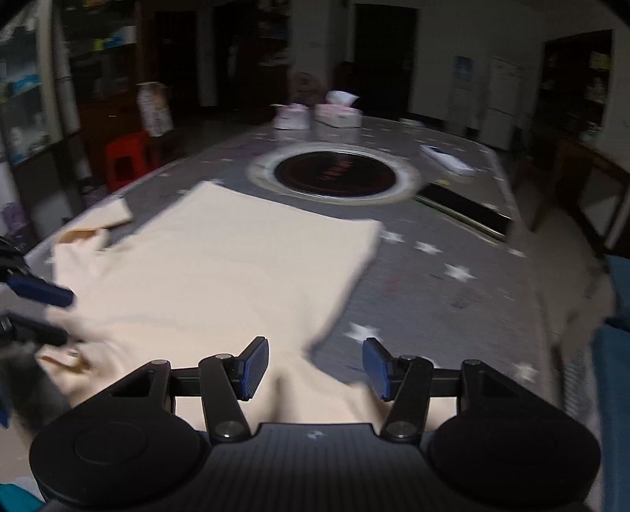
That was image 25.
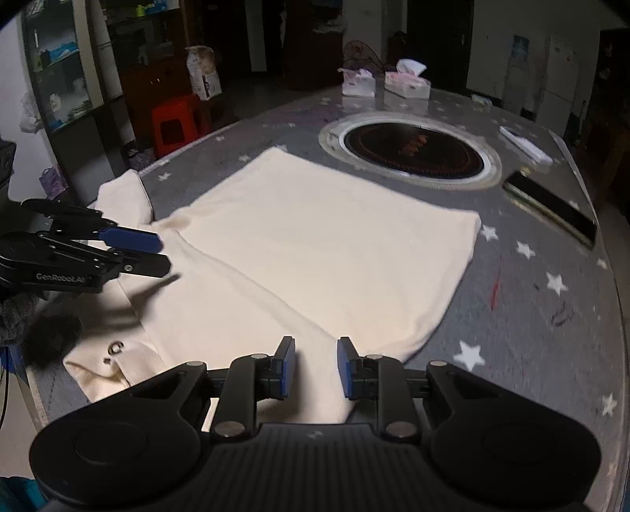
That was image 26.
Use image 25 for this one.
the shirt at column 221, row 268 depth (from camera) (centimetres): 29
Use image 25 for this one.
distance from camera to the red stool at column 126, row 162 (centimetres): 160
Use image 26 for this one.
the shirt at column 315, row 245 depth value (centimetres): 25
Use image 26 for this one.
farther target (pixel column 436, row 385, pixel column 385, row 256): pixel column 385, row 256
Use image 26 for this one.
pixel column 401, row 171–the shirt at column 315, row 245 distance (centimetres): 20
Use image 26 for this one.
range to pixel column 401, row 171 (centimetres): 37
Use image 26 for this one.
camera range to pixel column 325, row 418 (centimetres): 15
